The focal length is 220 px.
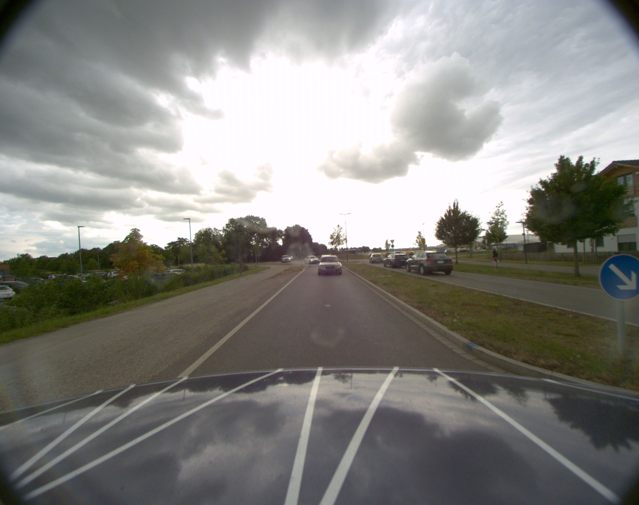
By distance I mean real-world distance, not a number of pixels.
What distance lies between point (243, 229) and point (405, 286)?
70245mm

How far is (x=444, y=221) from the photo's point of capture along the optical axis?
80.4 ft

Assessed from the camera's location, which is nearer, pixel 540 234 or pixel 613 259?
pixel 540 234

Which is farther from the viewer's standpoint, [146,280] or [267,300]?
[146,280]

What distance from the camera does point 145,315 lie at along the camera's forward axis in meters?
7.69

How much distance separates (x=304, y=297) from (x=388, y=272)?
378 inches

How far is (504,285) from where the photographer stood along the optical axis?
9972 mm

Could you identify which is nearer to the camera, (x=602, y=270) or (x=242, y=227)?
(x=602, y=270)

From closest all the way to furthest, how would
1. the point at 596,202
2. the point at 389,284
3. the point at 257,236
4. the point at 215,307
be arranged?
1. the point at 215,307
2. the point at 389,284
3. the point at 596,202
4. the point at 257,236

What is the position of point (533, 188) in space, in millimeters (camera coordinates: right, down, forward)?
(13510, -4229, 14224)

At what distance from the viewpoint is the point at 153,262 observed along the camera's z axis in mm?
16738

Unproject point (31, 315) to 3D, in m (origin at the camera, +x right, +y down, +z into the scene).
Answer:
(-10.61, 2.22, 8.23)

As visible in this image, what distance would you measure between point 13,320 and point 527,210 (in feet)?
82.2

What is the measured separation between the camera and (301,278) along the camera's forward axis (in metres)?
15.4

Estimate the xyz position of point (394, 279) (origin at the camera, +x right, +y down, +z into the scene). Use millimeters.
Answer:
(4217, 1392, 12925)

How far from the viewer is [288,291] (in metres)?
10.3

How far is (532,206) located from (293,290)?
598 inches

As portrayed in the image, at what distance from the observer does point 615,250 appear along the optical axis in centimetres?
2218

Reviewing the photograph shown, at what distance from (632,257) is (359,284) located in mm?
23959

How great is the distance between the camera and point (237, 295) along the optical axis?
1081cm

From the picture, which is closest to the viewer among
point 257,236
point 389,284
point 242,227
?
point 389,284

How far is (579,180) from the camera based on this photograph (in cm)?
1198

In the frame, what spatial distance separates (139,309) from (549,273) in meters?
23.9
